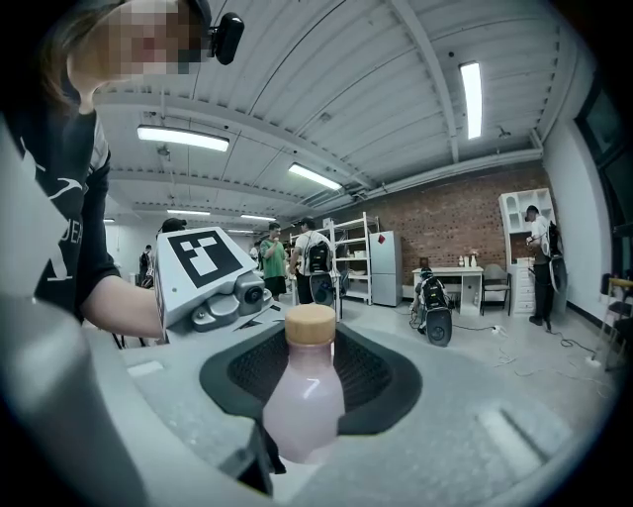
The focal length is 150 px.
<question>Please report the distance between the lens and point (442, 290).</question>
<answer>1.45 m</answer>
<question>Estimate the camera's range to point (252, 129).</question>
<answer>1.50 m</answer>
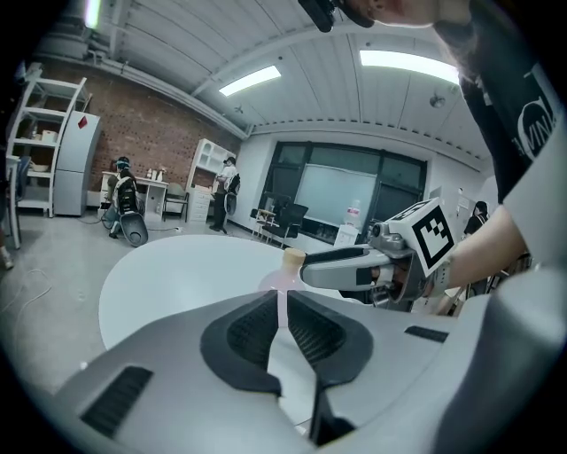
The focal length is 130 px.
<question>Please report the distance between the lens and the bottle cap at pixel (293, 260).</question>
<answer>0.16 m</answer>
<question>Estimate the camera's range to point (400, 167).</question>
<answer>2.00 m</answer>
